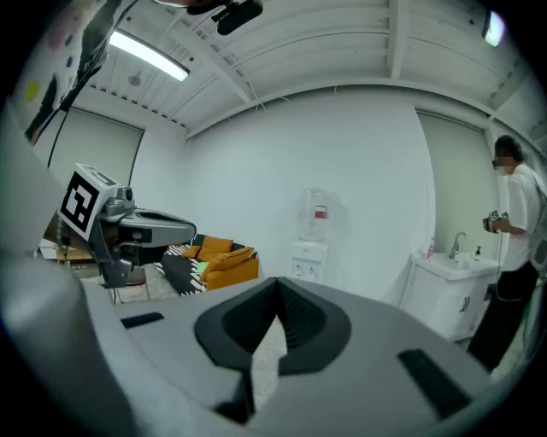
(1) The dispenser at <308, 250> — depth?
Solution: Roughly 38.3 inches.
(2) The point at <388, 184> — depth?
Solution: Roughly 38.2 inches.
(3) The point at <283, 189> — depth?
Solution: Roughly 55.9 inches.
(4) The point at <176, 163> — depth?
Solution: Roughly 90.6 inches.
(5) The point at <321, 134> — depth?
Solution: Roughly 49.7 inches.
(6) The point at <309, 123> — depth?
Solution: Roughly 52.2 inches.
